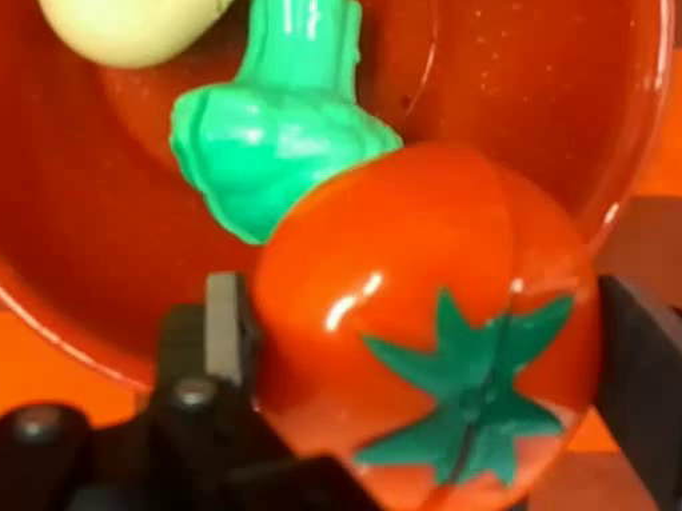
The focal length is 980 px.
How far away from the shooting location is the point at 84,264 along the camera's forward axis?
9.22 inches

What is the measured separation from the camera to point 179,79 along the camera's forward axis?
0.256m

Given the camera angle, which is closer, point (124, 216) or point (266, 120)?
point (266, 120)

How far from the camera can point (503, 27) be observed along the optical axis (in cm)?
24.9

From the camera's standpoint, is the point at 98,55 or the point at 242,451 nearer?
the point at 242,451

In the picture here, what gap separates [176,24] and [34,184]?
0.176ft

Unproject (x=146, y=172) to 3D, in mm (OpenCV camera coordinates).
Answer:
(-53, -22, 259)

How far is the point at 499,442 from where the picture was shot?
0.150 metres

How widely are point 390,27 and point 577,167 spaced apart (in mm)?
64

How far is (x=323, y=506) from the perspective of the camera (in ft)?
0.319

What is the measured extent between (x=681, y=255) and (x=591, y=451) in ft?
0.214

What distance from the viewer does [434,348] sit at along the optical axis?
5.58 inches

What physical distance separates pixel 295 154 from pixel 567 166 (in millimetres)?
64

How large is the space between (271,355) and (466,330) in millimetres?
29

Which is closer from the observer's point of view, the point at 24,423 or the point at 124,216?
the point at 24,423

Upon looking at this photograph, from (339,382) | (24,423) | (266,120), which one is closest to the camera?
(24,423)

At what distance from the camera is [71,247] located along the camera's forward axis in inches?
9.21

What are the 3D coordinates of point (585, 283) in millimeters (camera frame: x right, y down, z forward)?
(37, 4, 155)

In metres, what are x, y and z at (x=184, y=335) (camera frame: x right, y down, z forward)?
(-0.024, 0.012, 0.146)

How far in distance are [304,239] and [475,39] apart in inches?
4.94

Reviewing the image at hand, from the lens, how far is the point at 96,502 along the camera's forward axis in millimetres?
111

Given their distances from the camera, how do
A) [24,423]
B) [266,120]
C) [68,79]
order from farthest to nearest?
1. [68,79]
2. [266,120]
3. [24,423]

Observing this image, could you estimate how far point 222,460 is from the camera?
0.111m
